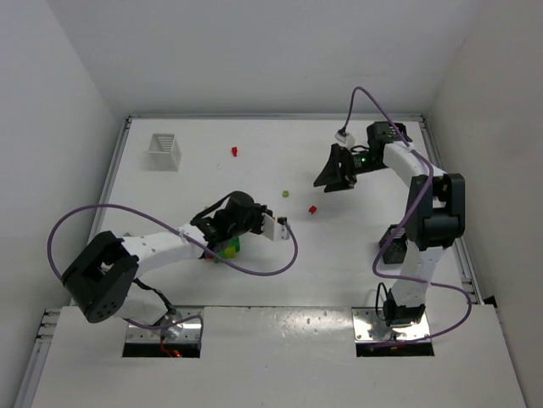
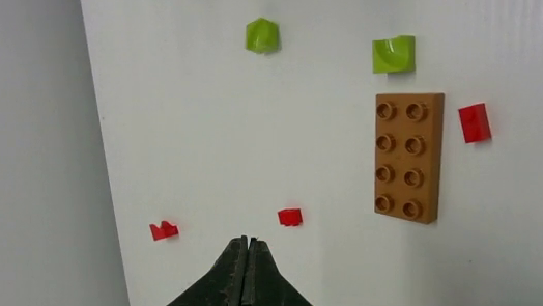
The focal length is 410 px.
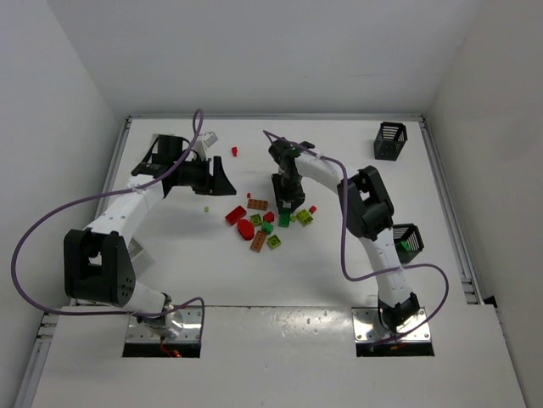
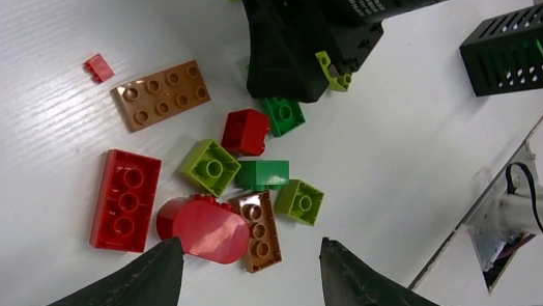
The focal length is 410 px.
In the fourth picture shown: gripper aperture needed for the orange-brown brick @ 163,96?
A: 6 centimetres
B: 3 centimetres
B
